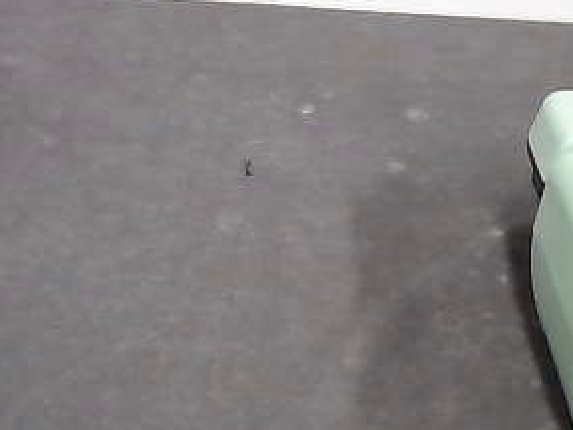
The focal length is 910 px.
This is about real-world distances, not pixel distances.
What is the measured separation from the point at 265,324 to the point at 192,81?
25.0 cm

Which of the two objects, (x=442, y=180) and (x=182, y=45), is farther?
(x=182, y=45)

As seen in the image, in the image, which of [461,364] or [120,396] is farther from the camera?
[461,364]

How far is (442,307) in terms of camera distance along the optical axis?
1.187 ft

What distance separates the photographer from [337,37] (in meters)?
0.644

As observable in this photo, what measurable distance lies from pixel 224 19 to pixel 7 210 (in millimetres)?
300

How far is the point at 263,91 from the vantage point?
0.553 metres

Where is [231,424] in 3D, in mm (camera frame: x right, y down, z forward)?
(-18, 69, 298)

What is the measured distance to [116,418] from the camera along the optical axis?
0.982 ft

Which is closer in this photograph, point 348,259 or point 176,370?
point 176,370

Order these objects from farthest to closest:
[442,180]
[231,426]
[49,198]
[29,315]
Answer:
[442,180]
[49,198]
[29,315]
[231,426]

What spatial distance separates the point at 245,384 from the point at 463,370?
7.9 cm

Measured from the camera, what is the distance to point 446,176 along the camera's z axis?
46.5 cm

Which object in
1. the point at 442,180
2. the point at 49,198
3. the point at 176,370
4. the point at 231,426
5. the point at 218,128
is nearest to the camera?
the point at 231,426

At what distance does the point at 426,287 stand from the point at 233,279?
8.0 cm

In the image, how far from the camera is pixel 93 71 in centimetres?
56.8

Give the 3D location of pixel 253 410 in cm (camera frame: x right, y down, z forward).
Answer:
(-1.1, 6.6, 30.5)

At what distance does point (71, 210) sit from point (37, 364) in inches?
4.28

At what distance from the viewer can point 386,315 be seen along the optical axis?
1.164 ft

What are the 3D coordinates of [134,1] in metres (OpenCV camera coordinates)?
(-0.110, -0.155, 0.695)

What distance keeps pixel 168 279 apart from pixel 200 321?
3.2cm

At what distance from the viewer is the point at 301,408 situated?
0.307 metres

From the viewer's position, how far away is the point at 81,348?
1.087 feet
